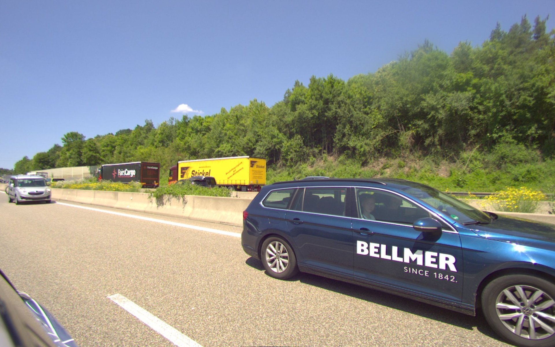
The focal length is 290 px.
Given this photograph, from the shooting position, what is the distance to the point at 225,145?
173ft

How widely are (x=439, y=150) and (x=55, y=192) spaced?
120ft

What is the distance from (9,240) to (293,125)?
39.5 meters

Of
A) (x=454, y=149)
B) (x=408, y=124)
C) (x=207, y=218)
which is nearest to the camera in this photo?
(x=207, y=218)

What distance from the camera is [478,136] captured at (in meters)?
31.9

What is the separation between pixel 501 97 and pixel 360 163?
1501cm

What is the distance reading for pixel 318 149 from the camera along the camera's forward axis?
41.9 metres

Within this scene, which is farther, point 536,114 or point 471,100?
point 471,100

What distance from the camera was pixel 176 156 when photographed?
62.6 metres

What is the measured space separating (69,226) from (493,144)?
3429cm

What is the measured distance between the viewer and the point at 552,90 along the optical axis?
25161 mm

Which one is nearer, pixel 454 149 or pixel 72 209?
pixel 72 209

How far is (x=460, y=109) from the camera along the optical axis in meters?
28.0

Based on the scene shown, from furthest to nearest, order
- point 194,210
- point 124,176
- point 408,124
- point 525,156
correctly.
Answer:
point 124,176 → point 408,124 → point 525,156 → point 194,210

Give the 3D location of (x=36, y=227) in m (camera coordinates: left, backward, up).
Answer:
(7.59, -9.24, -1.71)

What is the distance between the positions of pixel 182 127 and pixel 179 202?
72.4m

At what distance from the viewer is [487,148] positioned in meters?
28.5

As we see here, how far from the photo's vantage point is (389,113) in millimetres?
35237

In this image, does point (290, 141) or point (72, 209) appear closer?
point (72, 209)

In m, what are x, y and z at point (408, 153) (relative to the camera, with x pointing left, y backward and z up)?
(-16.33, -34.68, 2.23)

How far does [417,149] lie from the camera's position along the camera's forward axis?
34582mm

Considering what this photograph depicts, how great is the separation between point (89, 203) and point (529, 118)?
3619cm

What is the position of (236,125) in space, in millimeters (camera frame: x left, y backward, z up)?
(7159, -55631, 8863)
